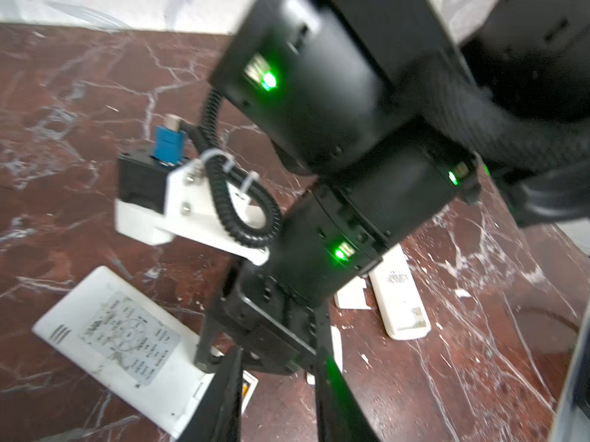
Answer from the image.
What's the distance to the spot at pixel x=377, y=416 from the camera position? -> around 23.3 centimeters
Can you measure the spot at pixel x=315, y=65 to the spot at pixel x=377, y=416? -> around 27.3 centimeters
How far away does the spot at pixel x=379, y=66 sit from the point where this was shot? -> around 8.1 centimeters
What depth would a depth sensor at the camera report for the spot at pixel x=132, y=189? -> around 13.1 centimeters
